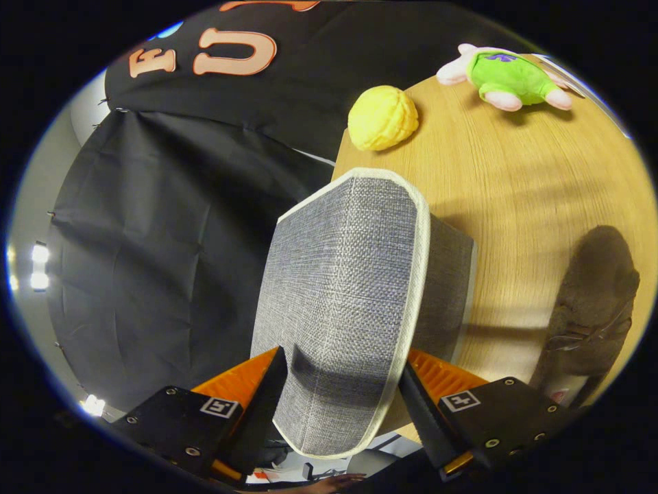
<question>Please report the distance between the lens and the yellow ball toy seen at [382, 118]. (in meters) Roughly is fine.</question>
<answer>0.33 m.</answer>
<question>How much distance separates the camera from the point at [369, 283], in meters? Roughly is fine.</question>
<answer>0.12 m.</answer>
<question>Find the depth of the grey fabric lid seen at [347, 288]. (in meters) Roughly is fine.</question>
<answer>0.12 m.</answer>
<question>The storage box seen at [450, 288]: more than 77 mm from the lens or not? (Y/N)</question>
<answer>Y.</answer>
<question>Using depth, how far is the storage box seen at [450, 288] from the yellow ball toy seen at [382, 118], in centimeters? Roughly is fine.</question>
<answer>34 cm.</answer>
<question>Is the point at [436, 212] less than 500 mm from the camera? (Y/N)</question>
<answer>Y.</answer>
